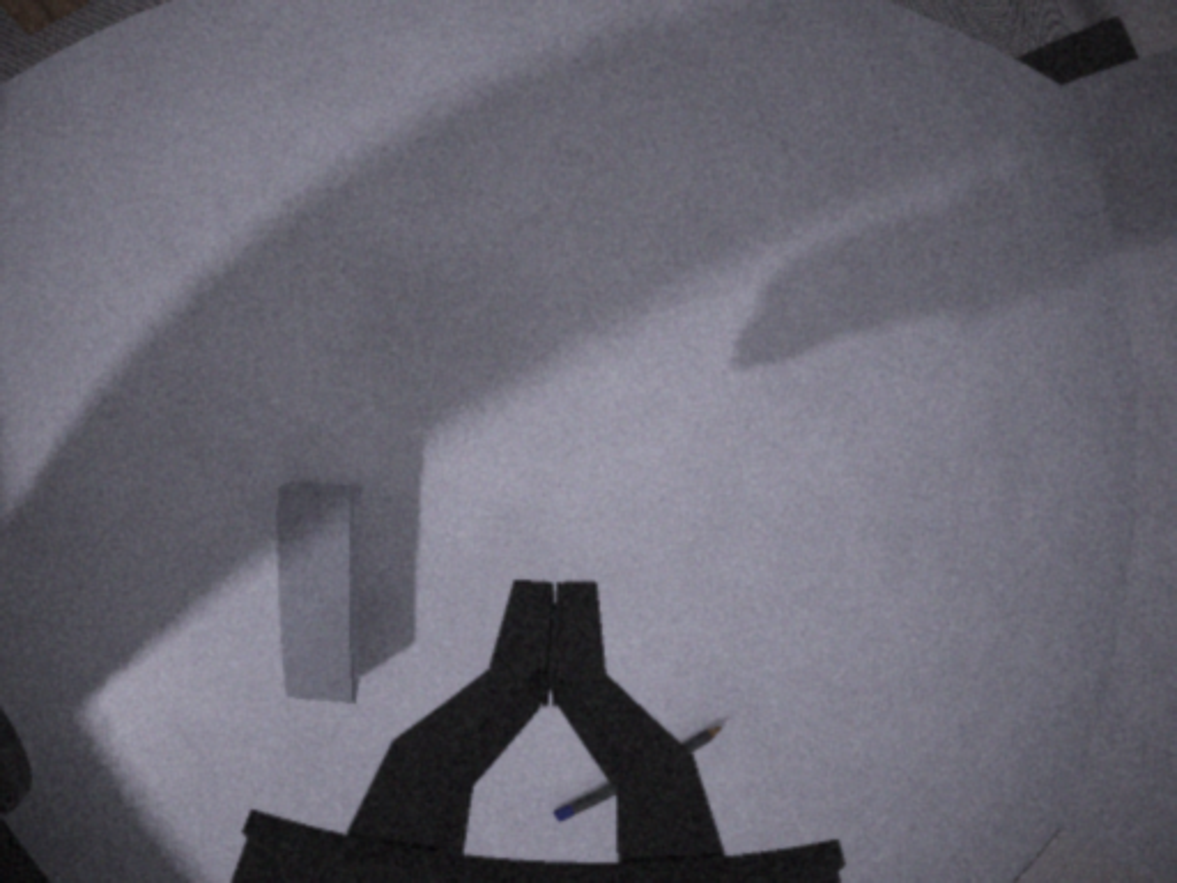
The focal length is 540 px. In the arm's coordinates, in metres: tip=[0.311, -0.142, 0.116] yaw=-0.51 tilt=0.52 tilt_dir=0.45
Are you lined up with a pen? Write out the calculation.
Pen: at (608, 794)
Spot straight below the gripper: (504, 529)
Error right in the image ≈ 0.045 m
Error up in the image ≈ -0.141 m
Image right, in the arm's axes = (cos(yaw), sin(yaw)) = (cos(-0.51), sin(-0.51)) = (0.873, -0.488)
Image up, in the arm's axes = (-sin(yaw), cos(yaw)) = (0.488, 0.873)
Move = error right × image right + error up × image up = 0.045 × (0.873, -0.488) + (-0.141) × (0.488, 0.873) = (-0.030, -0.145) m
Goal = tip + move = (0.311, -0.142) + (-0.030, -0.145) = (0.281, -0.287) m
Length of the move = √((-0.030)² + (-0.145)²) = 0.148 m
Lined up (within 0.02 m)? 0.148 ≥ 0.02, so no
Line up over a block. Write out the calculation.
Block: at (318, 589)
Spot straight below the gripper: (504, 529)
Error right in the image ≈ -0.073 m
Error up in the image ≈ -0.015 m
Image right, in the arm's axes = (cos(yaw), sin(yaw)) = (cos(-0.51), sin(-0.51)) = (0.873, -0.488)
Image up, in the arm's axes = (-sin(yaw), cos(yaw)) = (0.488, 0.873)
Move = error right × image right + error up × image up = -0.073 × (0.873, -0.488) + (-0.015) × (0.488, 0.873) = (-0.071, 0.023) m
Goal = tip + move = (0.311, -0.142) + (-0.071, 0.023) = (0.240, -0.119) m
Length of the move = √((-0.071)² + 0.023²) = 0.075 m
Lined up already (within 0.02 m)? 0.075 ≥ 0.02, so no
